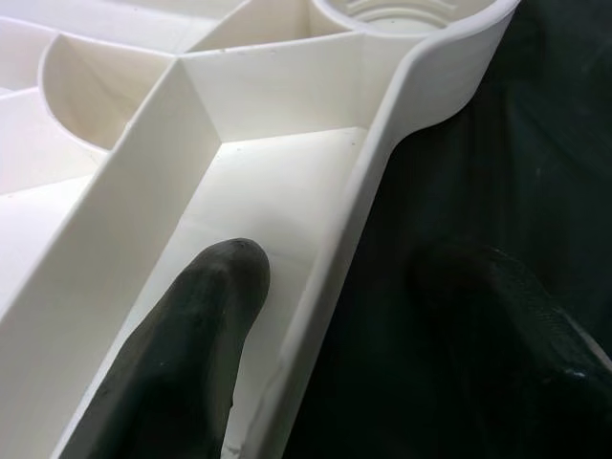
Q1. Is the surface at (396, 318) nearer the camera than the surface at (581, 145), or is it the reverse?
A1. the surface at (396, 318)

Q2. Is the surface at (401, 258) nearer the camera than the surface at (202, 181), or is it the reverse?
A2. the surface at (401, 258)

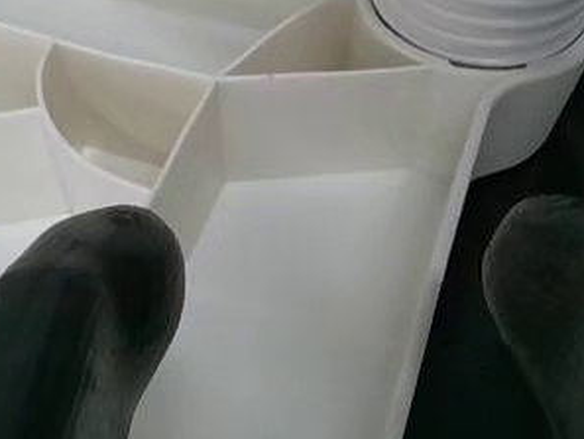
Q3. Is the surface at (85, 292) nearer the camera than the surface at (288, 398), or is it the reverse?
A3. the surface at (85, 292)

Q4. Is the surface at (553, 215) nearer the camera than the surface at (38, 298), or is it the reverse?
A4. the surface at (38, 298)

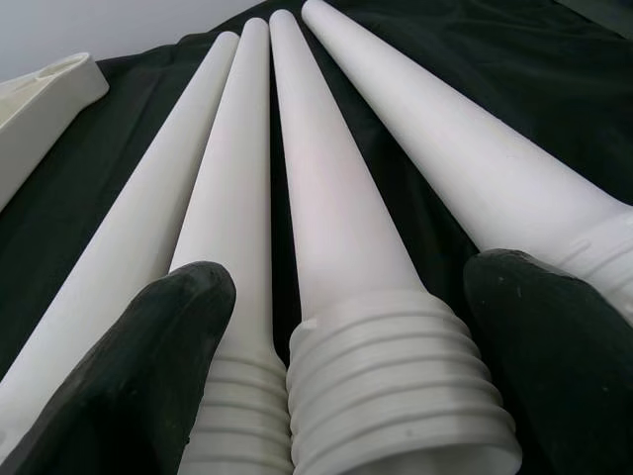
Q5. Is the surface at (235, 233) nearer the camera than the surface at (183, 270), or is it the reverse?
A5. the surface at (183, 270)

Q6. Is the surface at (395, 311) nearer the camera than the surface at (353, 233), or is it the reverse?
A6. the surface at (395, 311)

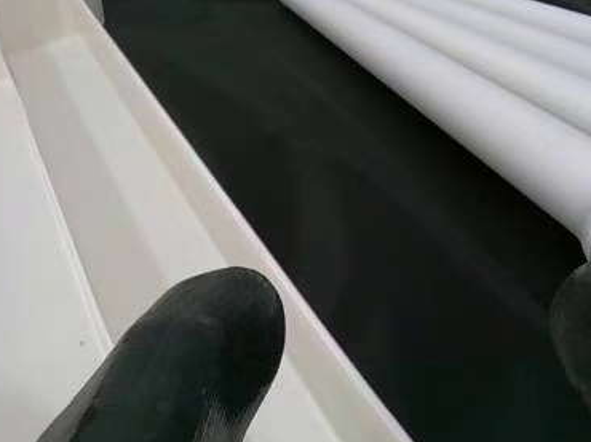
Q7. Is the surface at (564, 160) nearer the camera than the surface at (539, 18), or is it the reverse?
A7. the surface at (564, 160)

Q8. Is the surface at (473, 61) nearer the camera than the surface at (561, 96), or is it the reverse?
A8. the surface at (561, 96)

